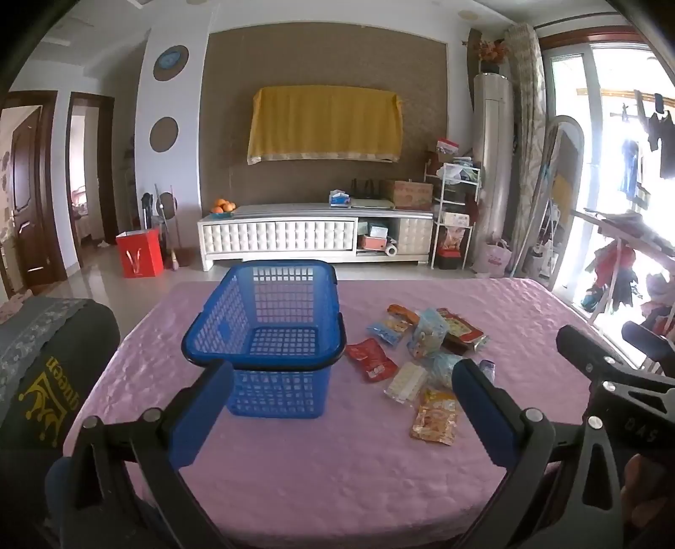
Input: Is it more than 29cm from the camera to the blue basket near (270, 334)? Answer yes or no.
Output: yes
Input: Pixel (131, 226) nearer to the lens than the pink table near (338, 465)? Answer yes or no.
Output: no
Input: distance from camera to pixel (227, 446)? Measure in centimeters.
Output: roughly 24.8cm
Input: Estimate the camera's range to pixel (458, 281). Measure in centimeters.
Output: roughly 70.5cm
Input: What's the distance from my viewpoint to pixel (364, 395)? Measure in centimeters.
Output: roughly 34.3cm
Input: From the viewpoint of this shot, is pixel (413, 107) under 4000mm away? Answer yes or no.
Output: yes
